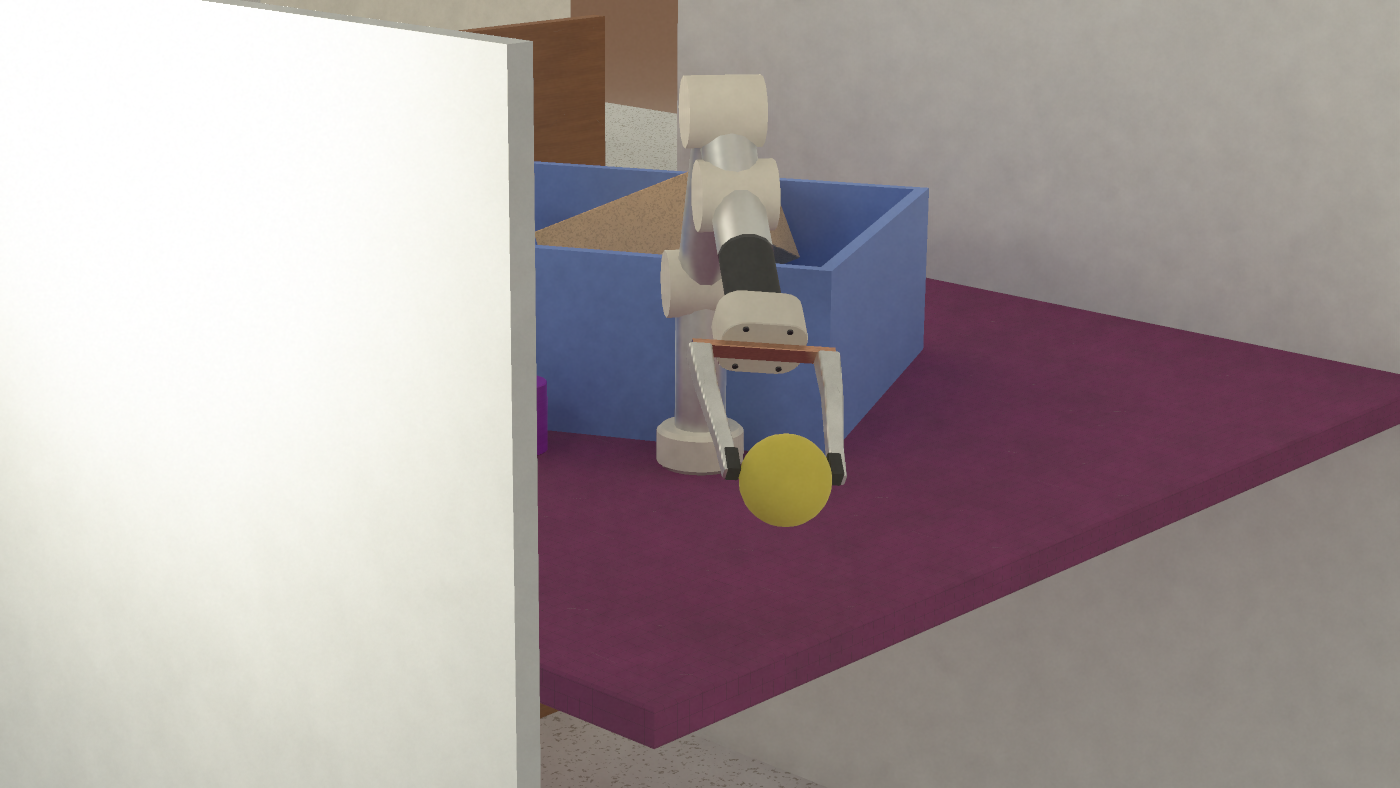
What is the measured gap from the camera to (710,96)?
6.065ft

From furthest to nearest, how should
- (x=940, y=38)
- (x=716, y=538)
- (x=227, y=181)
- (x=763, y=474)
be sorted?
(x=940, y=38)
(x=716, y=538)
(x=763, y=474)
(x=227, y=181)

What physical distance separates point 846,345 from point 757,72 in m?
0.844

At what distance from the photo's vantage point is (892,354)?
229.8 cm

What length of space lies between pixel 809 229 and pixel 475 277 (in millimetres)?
1085

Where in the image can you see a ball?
(785, 480)

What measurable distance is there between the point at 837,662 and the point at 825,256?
32.29 inches

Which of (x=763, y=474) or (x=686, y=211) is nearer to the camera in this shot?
(x=763, y=474)

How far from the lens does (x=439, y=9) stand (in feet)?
23.455

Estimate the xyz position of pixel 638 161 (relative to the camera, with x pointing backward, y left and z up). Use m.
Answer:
(-7.312, 0.192, 0.725)

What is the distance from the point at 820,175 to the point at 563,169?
447 millimetres

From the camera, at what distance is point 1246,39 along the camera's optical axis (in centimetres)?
240.7

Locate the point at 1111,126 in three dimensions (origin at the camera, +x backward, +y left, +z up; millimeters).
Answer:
(-2539, -445, 289)

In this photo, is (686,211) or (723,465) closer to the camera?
(723,465)

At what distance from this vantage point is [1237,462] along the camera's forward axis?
2075 millimetres

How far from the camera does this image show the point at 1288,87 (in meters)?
2.385

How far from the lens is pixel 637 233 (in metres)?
2.250

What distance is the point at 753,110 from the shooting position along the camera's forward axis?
1853 millimetres
